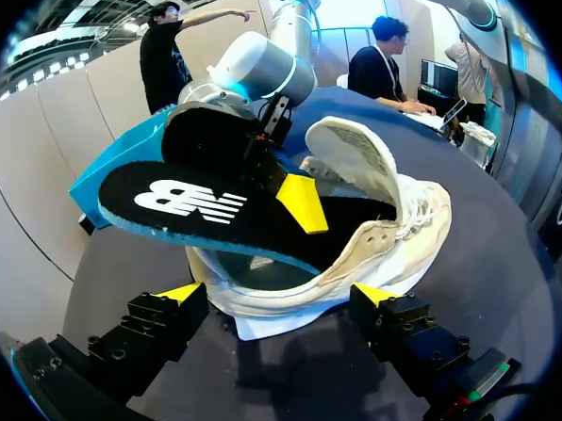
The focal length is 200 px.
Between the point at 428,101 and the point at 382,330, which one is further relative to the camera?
the point at 428,101

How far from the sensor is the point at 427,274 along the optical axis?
172mm

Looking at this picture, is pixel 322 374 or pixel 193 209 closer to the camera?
pixel 193 209

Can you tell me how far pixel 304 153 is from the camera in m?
0.39

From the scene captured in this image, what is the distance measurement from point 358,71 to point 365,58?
9.9 centimetres

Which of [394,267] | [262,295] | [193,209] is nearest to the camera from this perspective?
[193,209]

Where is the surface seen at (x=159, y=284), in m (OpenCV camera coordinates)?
(-0.169, 0.104, 0.228)

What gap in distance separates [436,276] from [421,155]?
27.2 cm

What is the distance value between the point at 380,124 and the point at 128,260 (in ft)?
2.13

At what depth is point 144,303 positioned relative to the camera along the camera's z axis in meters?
0.06

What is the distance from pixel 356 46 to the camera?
1462 millimetres

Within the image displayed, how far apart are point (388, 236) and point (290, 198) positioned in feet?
0.23

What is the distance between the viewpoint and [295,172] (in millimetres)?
132

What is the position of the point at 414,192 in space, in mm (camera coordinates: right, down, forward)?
(115, -15, 143)

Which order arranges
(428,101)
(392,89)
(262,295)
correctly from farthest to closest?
(428,101)
(392,89)
(262,295)

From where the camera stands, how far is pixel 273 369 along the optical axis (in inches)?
5.58

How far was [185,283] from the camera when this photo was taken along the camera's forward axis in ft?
0.74

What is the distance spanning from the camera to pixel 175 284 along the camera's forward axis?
0.740ft

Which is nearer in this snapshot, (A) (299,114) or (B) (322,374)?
(B) (322,374)

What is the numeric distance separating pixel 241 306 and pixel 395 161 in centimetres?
35.4

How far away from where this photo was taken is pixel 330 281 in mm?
117

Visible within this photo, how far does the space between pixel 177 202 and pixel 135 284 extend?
0.26m

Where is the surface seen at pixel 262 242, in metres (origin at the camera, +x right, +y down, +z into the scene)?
(-0.009, 0.016, 0.096)
